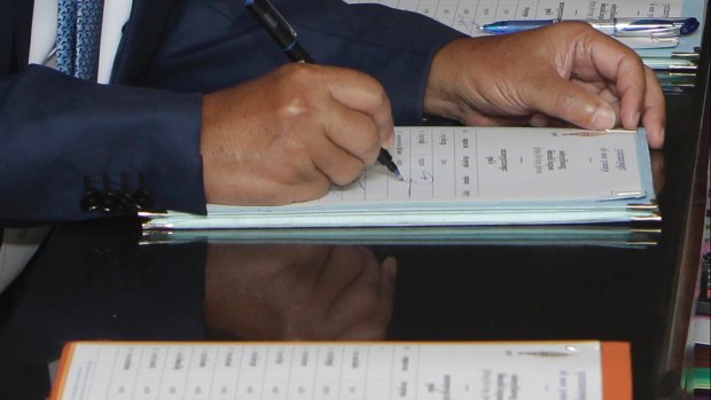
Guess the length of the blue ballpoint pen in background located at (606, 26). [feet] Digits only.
0.5
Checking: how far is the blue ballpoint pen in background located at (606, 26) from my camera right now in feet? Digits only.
4.2
